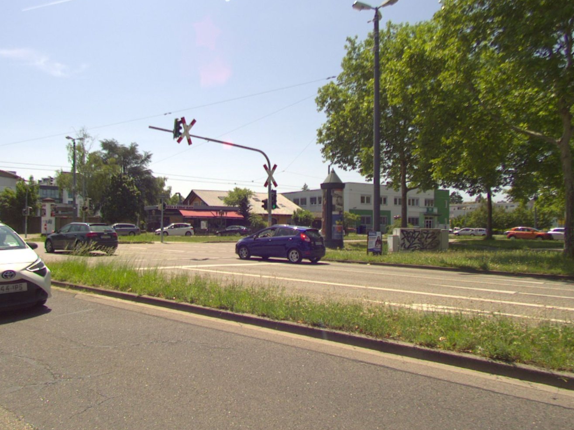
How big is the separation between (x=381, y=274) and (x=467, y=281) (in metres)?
2.14

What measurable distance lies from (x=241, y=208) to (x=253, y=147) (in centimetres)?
4326

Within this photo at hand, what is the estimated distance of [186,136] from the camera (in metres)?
19.9

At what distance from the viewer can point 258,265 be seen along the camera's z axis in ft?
45.7

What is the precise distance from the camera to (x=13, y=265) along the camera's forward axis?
710cm

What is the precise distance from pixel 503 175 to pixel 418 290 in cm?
2528

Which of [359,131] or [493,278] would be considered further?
[359,131]

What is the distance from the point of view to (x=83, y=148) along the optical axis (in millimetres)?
53166

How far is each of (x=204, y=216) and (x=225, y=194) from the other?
20.7 ft

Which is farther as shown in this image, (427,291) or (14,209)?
(14,209)

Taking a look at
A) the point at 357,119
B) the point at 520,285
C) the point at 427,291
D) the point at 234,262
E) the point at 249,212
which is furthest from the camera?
the point at 249,212

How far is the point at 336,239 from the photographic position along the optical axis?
16820mm

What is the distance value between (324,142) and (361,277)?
26.2 m

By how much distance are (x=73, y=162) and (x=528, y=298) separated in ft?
154

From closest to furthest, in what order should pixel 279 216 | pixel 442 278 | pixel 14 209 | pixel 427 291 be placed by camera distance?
pixel 427 291 < pixel 442 278 < pixel 14 209 < pixel 279 216

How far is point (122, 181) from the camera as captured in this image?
182ft

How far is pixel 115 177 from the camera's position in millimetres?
53843

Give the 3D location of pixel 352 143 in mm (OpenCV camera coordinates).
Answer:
(4944, -5294, 33994)

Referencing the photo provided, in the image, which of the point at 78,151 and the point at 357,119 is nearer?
the point at 357,119

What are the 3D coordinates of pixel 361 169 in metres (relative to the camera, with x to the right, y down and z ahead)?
(5.51, -3.32, 33.72)

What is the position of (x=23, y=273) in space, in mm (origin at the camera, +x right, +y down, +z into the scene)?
(-4729, 1019, 7352)

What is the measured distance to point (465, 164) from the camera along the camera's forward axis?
22.5 m

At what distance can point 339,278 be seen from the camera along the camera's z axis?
11.3 m
